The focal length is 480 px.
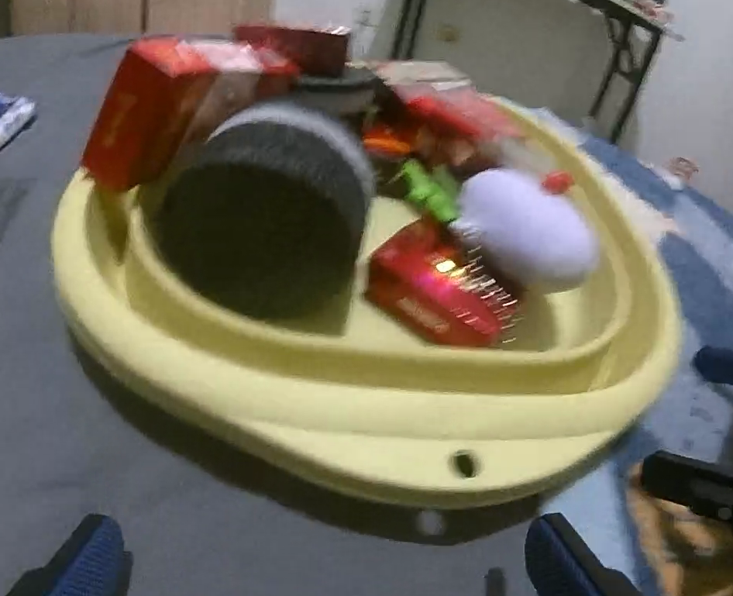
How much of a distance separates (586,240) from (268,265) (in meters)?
0.115

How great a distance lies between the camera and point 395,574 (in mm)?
113

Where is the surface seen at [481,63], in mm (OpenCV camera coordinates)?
(506, -1020, 1832)

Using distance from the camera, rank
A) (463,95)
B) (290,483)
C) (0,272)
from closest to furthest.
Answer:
(290,483)
(0,272)
(463,95)

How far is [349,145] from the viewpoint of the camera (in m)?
0.153

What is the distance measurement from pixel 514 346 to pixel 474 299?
0.036 m

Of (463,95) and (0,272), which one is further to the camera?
(463,95)

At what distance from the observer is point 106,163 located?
14.5 cm

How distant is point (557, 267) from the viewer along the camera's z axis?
15.7 cm

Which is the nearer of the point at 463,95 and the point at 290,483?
the point at 290,483

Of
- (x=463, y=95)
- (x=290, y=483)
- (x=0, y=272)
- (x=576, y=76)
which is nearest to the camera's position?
(x=290, y=483)

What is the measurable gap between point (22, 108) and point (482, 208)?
0.278 meters

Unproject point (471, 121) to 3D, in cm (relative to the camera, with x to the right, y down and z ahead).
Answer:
(4.7, -8.0, 19.9)

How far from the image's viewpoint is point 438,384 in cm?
13.7

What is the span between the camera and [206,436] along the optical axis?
0.129 m

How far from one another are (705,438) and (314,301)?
0.191m

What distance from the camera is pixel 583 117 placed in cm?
187.5

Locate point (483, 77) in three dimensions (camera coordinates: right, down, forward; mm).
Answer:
(519, -969, 1870)

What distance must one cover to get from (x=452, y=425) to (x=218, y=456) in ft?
0.220

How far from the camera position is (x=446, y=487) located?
0.103 m

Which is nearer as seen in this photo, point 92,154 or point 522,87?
point 92,154

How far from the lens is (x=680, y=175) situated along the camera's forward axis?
1.671 metres

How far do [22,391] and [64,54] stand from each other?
0.371 metres
